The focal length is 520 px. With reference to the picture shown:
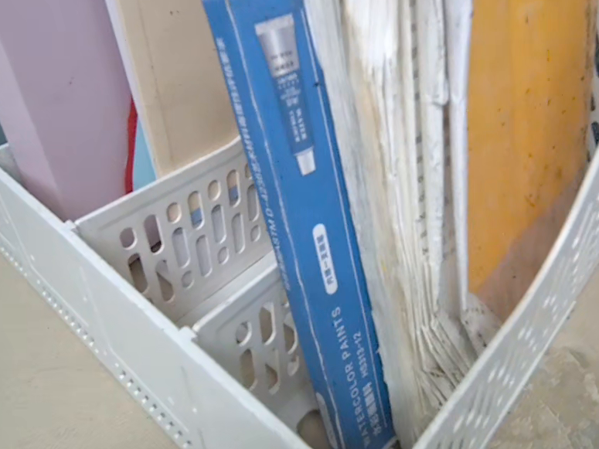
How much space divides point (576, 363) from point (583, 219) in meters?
0.104

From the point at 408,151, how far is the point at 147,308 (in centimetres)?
10.5

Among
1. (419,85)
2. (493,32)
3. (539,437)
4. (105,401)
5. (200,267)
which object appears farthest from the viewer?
(200,267)

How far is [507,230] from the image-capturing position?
0.708ft

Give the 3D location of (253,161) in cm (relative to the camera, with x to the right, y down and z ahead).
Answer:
(-1.4, -1.9, 17.1)

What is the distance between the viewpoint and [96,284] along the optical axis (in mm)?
221

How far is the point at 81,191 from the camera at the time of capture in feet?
0.934

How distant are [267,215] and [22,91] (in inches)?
5.50

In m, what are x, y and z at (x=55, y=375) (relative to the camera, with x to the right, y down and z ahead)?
(-0.126, 0.073, 0.284)

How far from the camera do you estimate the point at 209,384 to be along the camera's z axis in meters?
0.174

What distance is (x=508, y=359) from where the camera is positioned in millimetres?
199

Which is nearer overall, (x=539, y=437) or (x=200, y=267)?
(x=539, y=437)

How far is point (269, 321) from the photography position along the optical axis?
22.5 centimetres

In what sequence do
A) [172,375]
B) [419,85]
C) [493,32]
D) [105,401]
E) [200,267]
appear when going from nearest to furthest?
1. [419,85]
2. [493,32]
3. [172,375]
4. [105,401]
5. [200,267]

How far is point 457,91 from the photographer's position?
14.7 cm

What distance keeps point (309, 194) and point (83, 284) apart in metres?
0.121

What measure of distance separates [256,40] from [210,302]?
0.604ft

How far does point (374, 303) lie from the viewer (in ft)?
0.647

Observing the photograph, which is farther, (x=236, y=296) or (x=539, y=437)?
(x=539, y=437)

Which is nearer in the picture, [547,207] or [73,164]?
[547,207]

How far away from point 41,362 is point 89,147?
10.9 cm

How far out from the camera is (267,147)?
6.40 inches

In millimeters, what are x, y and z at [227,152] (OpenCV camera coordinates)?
(-35, -35, 270)
